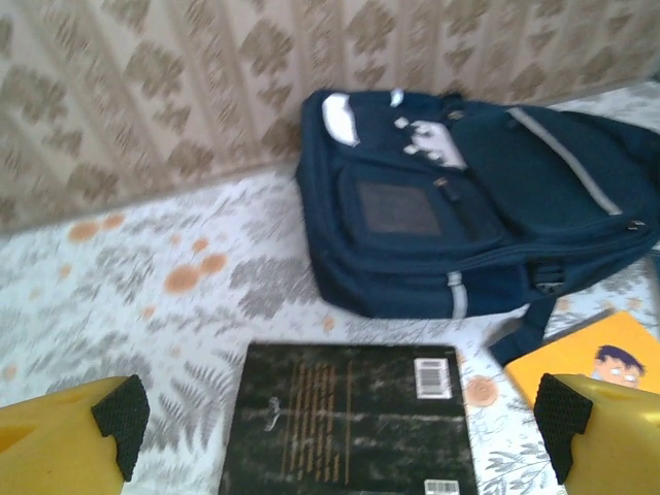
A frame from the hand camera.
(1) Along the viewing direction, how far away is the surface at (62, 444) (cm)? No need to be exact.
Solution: Depth: 7 centimetres.
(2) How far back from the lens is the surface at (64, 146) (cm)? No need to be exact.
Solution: I'd say 53 centimetres.
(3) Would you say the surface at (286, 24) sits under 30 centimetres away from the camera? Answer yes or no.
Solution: no
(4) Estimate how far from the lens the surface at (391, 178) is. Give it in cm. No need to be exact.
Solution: About 45 centimetres.
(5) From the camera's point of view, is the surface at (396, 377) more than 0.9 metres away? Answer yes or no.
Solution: no
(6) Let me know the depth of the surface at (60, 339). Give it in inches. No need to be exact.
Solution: Estimated at 17 inches.
